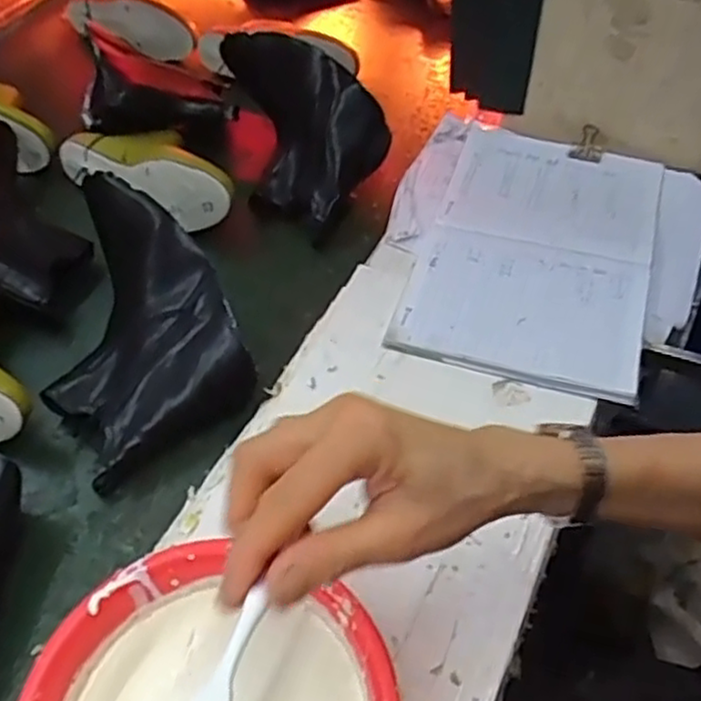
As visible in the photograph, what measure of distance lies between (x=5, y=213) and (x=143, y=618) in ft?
1.51

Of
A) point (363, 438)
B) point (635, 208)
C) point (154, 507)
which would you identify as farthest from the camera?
point (635, 208)

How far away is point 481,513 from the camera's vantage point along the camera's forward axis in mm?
316

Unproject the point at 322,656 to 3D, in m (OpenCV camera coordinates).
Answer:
(-0.015, 0.170, 0.400)

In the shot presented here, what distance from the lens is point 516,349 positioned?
1.943 ft

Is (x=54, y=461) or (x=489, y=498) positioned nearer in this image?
(x=489, y=498)

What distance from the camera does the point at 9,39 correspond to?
1.10 metres

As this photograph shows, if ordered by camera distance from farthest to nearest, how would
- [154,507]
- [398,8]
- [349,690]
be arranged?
[398,8]
[154,507]
[349,690]

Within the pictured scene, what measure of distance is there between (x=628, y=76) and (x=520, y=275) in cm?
24.1

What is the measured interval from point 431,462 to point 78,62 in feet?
3.56

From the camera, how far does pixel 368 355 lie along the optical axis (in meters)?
0.60

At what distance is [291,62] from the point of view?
0.77 meters

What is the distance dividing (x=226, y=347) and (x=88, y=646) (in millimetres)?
252

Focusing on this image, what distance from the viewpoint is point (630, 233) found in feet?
2.26

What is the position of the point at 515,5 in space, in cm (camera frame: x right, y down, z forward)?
(16.6, -34.7, 72.3)

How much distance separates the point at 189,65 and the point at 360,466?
867 mm

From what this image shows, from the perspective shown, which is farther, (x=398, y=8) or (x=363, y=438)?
(x=398, y=8)

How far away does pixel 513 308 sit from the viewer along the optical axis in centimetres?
62.2

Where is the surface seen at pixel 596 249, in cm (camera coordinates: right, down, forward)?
(22.8, -9.3, 66.8)

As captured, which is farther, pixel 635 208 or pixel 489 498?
pixel 635 208

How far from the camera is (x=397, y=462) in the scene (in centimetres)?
30.4

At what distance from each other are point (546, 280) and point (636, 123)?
0.23 metres

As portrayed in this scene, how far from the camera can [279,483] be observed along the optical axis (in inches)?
11.92
